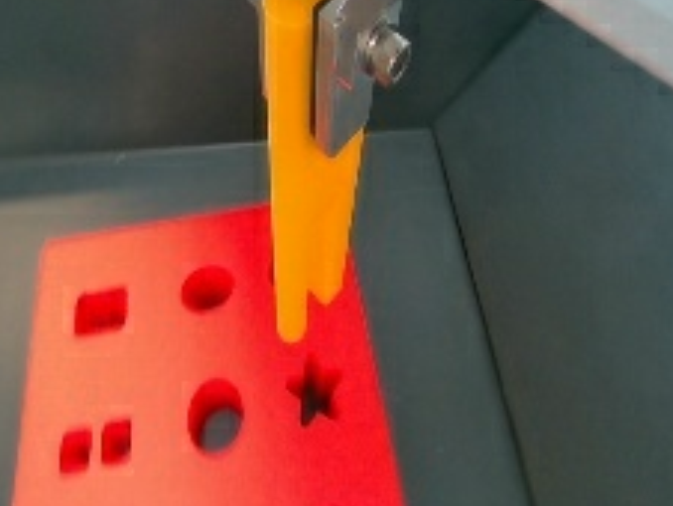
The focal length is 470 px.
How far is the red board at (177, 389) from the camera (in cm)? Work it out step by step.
Actual span ~ 22.8 cm
Edges: (28, 389), (376, 389)
Apparent span = 376 - 28 = 348 px
Distance = focal length * actual span / apparent span = 470 * 22.8 / 348 = 30.8 cm
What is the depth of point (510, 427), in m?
0.345
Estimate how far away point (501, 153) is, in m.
0.404
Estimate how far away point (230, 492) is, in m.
0.277
